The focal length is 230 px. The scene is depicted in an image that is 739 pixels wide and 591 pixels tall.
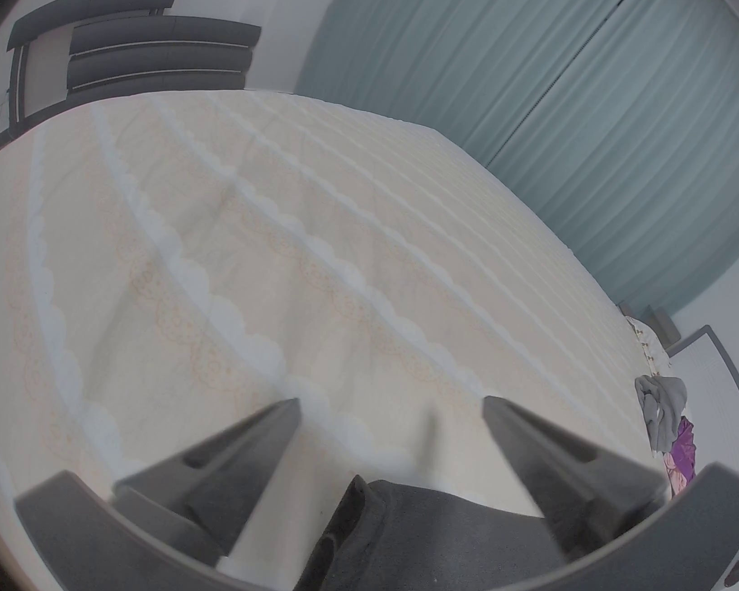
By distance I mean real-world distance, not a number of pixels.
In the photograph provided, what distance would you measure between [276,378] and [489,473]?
14.0 cm

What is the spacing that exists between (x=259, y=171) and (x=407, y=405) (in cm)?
22.0

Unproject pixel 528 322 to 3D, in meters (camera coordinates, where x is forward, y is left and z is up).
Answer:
(0.240, -0.187, -0.033)

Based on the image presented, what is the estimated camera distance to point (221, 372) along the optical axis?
94 mm

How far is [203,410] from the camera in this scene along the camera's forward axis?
0.271 feet

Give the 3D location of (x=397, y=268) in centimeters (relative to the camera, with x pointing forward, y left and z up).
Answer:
(18.9, -2.2, 2.2)

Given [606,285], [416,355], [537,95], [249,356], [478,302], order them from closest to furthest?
[249,356] → [416,355] → [478,302] → [537,95] → [606,285]

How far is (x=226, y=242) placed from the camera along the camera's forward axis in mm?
132

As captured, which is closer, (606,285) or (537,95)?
(537,95)

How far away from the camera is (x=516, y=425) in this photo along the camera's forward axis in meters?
0.07

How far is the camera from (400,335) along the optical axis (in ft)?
0.50

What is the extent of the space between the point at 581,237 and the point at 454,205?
4.074 feet

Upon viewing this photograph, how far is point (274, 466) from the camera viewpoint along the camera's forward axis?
0.08 metres

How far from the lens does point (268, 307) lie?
123 millimetres

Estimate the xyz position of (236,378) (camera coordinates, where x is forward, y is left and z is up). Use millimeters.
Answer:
(96, 60, -37)

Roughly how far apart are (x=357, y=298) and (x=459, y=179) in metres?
0.48

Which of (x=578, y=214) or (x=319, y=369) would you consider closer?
(x=319, y=369)

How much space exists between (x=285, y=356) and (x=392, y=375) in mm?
61

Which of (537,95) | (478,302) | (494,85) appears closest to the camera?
(478,302)

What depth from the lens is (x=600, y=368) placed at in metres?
0.28

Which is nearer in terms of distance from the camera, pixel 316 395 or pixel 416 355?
pixel 316 395

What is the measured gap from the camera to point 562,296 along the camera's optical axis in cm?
37.0

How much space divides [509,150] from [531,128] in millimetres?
172
